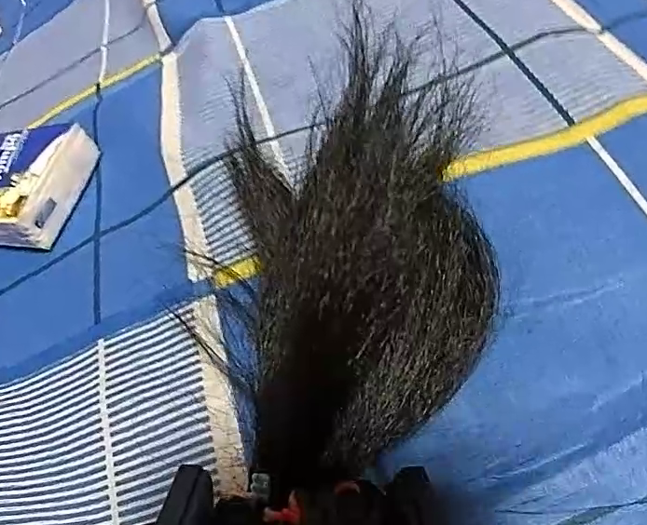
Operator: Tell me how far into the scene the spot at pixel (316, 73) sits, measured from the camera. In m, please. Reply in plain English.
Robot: That's 0.225 meters.
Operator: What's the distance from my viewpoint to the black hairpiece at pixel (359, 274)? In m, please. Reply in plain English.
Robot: Its depth is about 0.126 meters.
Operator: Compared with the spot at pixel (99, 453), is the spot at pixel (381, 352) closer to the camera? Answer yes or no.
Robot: yes
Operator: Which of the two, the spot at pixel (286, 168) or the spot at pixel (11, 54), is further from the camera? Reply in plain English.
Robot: The spot at pixel (11, 54), it's more distant.
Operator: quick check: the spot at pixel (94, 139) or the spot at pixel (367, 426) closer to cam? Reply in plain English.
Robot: The spot at pixel (367, 426) is closer.
